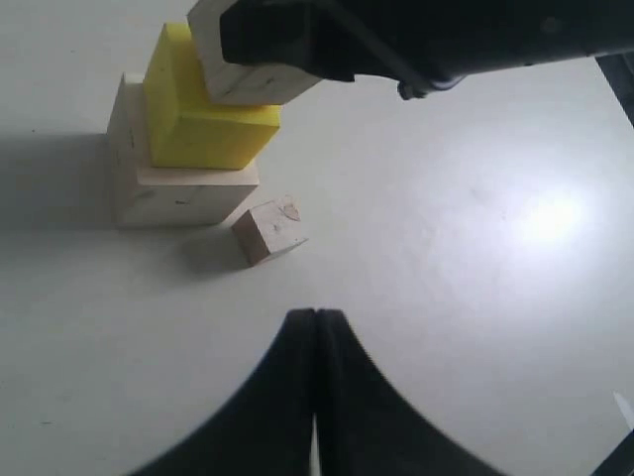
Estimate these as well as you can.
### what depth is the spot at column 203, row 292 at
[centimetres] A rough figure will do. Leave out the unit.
37

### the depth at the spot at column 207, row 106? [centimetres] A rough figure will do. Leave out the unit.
26

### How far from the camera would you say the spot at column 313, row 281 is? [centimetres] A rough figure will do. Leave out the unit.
42

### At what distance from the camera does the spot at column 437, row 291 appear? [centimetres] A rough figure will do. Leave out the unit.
49

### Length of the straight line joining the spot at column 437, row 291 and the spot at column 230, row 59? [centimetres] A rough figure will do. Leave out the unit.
34

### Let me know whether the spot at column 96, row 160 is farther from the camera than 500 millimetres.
nope

